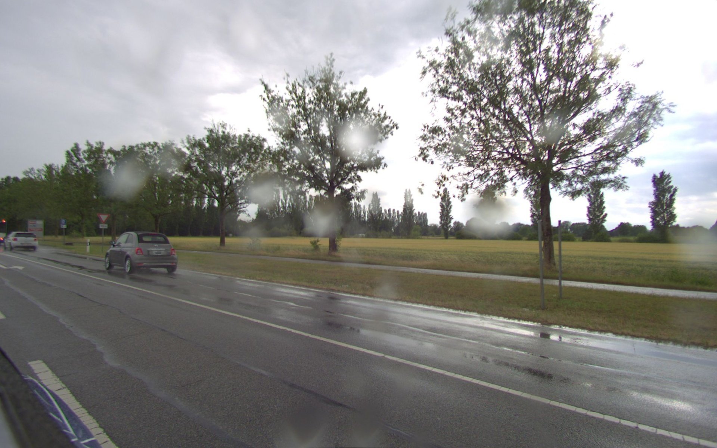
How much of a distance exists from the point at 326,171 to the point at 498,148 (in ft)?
39.5

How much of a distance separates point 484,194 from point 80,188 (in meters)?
51.9

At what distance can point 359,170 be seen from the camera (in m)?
23.5

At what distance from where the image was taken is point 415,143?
600 inches

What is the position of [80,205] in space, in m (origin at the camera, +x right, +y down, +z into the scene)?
(-37.35, -2.31, 51.08)

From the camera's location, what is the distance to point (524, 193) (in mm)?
18163

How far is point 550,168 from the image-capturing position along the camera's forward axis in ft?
43.3

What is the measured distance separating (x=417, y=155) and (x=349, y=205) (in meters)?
8.24

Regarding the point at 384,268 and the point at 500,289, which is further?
the point at 384,268

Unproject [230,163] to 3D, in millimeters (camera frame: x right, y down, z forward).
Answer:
(-9805, -4614, 29940)

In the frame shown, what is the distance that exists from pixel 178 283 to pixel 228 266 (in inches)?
303

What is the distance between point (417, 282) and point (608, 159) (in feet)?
29.0

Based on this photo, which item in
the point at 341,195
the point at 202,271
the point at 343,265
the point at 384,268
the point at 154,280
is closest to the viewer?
the point at 154,280

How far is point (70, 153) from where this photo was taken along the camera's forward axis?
161ft

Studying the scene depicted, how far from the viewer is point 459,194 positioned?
15.6 metres

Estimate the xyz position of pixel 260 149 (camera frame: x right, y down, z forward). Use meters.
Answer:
(-7.76, -5.97, 31.28)

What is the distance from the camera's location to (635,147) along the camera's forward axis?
1490 centimetres

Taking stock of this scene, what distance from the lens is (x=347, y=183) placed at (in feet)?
82.5

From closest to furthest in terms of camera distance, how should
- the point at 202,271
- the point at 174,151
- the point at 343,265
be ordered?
1. the point at 202,271
2. the point at 343,265
3. the point at 174,151

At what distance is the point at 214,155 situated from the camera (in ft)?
107

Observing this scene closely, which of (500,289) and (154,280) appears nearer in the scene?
(500,289)

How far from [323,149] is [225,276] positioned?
39.0 feet

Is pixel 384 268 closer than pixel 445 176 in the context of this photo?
No
